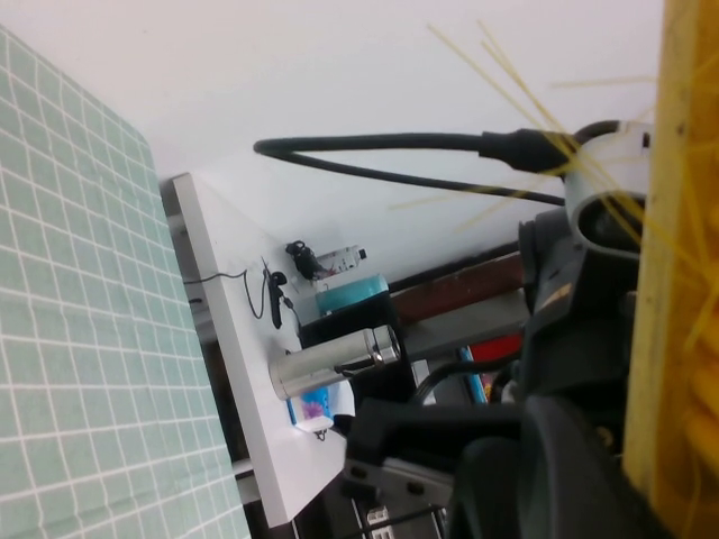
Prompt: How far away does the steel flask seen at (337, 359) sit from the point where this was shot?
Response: 189 cm

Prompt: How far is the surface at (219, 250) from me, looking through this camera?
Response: 170 cm

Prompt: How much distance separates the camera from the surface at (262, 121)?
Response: 141 cm

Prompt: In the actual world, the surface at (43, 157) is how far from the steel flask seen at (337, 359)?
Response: 115 cm

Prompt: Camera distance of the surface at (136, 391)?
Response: 94 cm

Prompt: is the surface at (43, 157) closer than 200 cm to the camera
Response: Yep

